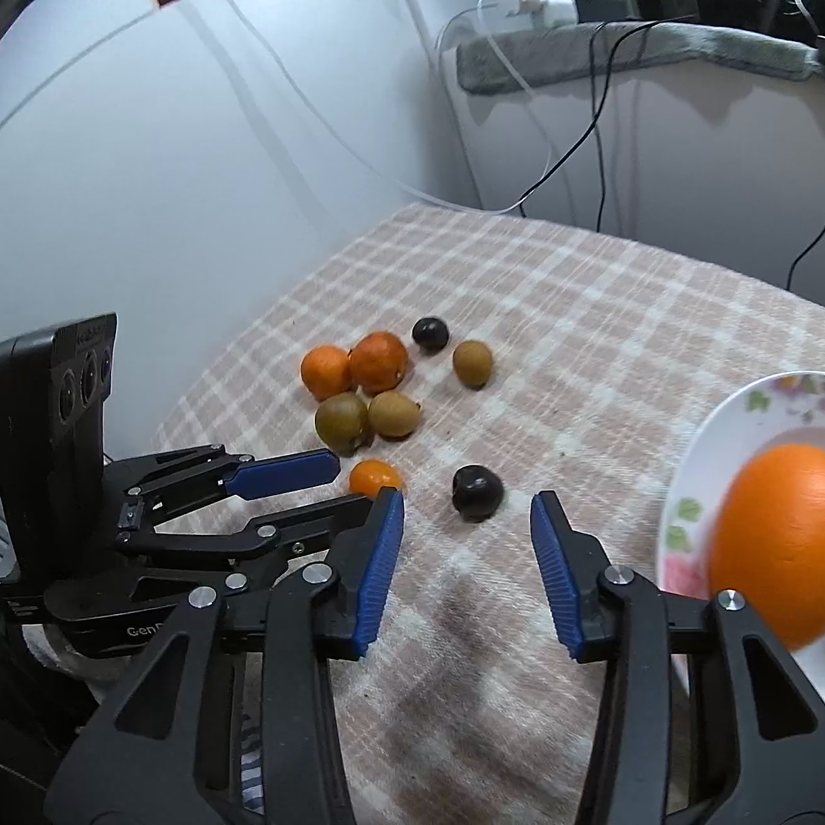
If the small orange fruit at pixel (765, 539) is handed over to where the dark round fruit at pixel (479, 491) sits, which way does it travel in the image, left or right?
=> left
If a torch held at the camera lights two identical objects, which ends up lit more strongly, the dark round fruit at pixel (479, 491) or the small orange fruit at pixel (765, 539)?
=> the small orange fruit
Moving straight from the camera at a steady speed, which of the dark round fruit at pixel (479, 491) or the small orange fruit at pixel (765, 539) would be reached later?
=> the dark round fruit
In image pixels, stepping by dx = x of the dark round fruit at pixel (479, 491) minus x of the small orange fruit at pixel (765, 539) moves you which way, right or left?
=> left
